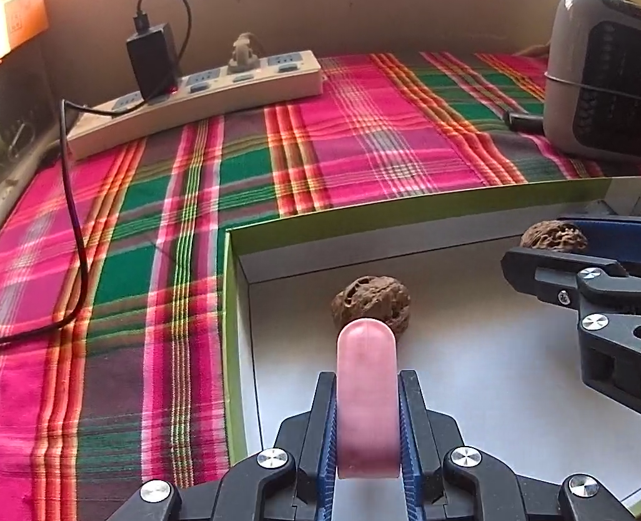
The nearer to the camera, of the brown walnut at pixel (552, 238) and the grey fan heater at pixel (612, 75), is the brown walnut.
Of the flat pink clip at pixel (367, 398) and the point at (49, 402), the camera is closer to the flat pink clip at pixel (367, 398).
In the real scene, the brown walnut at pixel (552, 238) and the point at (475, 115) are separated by 19.7 centimeters, point to point.
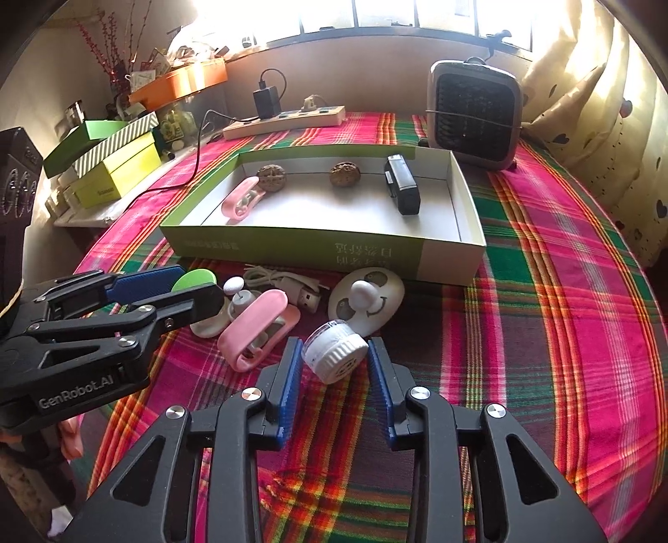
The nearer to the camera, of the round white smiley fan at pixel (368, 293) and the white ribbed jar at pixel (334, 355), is the white ribbed jar.
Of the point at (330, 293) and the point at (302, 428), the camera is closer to the point at (302, 428).
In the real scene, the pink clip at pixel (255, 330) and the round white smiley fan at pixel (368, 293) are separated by 5.9 centimeters, point to point.
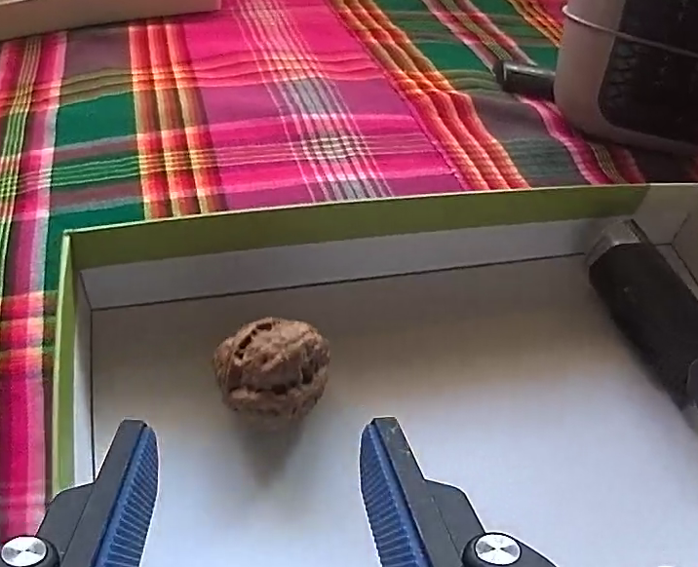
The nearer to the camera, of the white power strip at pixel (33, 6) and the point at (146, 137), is the point at (146, 137).
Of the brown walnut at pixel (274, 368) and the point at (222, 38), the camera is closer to the brown walnut at pixel (274, 368).
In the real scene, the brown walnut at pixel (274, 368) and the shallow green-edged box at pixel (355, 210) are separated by 5.6 centimeters, point to point.
